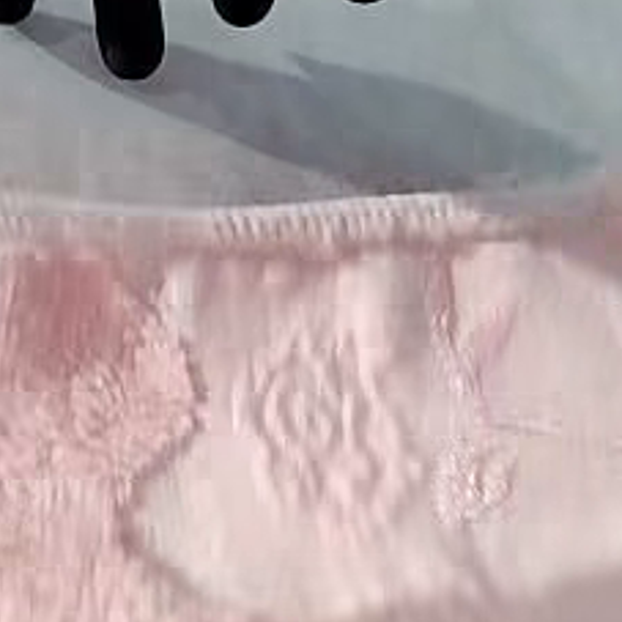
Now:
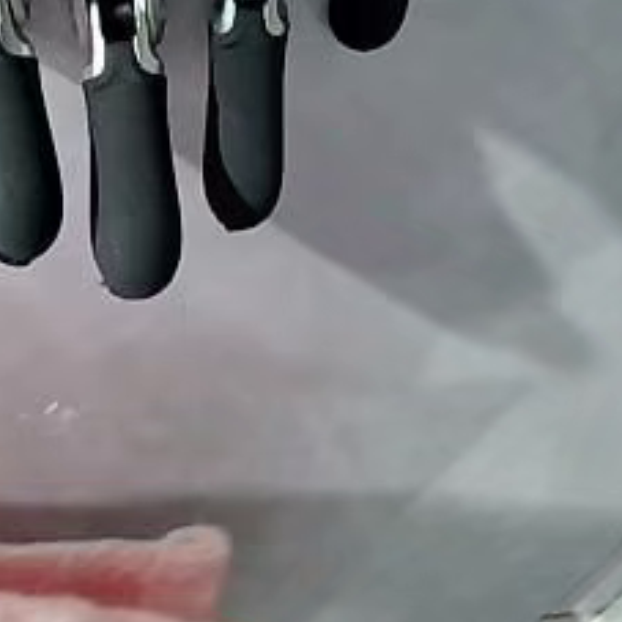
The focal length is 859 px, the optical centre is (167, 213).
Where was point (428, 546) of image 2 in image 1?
out of view
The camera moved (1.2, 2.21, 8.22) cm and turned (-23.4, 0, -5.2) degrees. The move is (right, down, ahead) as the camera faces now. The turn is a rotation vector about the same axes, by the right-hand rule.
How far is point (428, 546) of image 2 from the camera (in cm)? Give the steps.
Same point in image 1: out of view, so can't triangulate
Depth ≈ 31.4 cm
